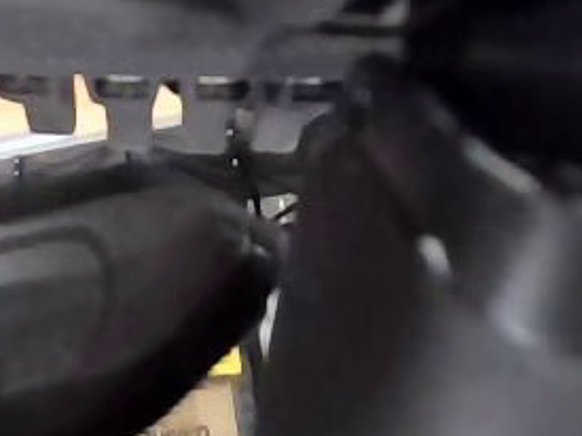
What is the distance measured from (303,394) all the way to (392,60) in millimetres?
30

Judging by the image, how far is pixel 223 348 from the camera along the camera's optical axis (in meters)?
0.10

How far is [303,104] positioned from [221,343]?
40 mm

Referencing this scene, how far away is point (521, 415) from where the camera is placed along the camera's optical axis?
0.05m

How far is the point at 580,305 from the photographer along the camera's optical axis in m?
0.04

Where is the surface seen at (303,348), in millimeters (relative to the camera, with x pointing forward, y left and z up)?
(59, -1, -12)

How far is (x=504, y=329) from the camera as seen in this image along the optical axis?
0.151 ft

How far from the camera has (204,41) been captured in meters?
0.06

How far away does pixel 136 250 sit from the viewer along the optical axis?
3.88 inches

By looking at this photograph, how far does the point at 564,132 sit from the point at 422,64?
11mm

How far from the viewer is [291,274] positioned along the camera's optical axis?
6.1cm

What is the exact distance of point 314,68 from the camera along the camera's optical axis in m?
0.07

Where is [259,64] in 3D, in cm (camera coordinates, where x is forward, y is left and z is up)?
(6.7, 0.3, 1.6)

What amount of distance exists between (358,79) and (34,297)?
0.220ft

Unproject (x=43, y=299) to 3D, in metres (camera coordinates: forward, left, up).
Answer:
(0.098, 0.040, -0.014)

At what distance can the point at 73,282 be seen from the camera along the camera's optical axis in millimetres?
98
